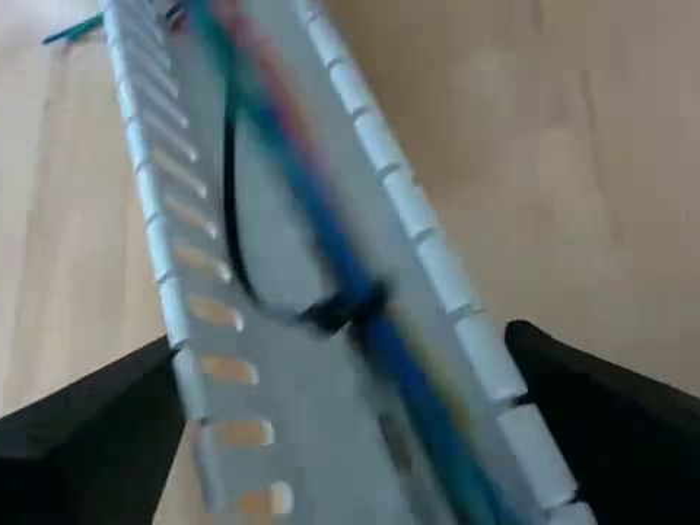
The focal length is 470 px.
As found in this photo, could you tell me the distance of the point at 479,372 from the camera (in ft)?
0.259

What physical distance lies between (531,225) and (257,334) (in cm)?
7.5

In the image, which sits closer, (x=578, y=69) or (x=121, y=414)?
(x=121, y=414)

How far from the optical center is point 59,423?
0.196 feet

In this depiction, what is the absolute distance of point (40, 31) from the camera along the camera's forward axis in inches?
7.72

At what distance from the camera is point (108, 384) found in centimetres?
7.2

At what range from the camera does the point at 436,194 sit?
12.8cm

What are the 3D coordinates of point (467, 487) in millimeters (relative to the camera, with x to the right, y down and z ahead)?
(25, 48, 101)

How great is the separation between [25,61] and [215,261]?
0.507 ft

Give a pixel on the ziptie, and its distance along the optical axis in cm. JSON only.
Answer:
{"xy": [231, 206], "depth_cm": 14.2}

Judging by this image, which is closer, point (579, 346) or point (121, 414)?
point (121, 414)

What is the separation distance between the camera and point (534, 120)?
12.8 centimetres

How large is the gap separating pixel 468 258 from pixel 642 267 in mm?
37

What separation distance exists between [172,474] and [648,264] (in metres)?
0.129

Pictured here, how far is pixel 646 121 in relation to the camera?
121 millimetres

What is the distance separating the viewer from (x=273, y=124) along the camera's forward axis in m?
0.145

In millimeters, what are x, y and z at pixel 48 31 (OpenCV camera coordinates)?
(-131, -101, 194)

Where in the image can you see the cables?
(336, 248)

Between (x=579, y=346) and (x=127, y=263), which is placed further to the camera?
(x=127, y=263)
